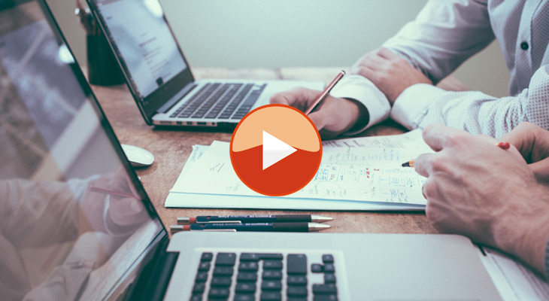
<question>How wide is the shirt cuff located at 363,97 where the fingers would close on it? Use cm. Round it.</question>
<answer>Something like 8 cm.</answer>
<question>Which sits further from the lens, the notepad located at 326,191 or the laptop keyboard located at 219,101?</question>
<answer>The laptop keyboard is deeper.</answer>
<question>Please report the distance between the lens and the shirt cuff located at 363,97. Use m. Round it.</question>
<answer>It's roughly 0.47 m from the lens.</answer>
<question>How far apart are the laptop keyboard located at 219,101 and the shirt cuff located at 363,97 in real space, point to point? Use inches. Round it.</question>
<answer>I'd say 8 in.</answer>
